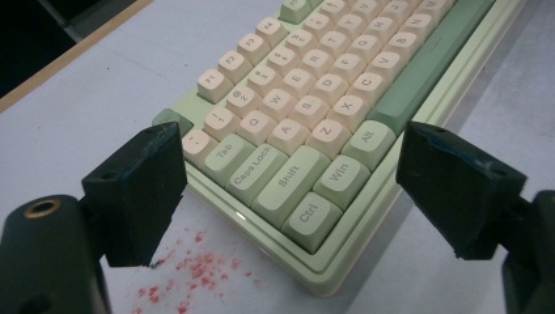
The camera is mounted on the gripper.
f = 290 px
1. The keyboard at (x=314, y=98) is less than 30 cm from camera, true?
Yes.
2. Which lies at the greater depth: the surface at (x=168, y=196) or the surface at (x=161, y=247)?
The surface at (x=161, y=247).
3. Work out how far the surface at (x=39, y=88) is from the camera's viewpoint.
32.3 cm.
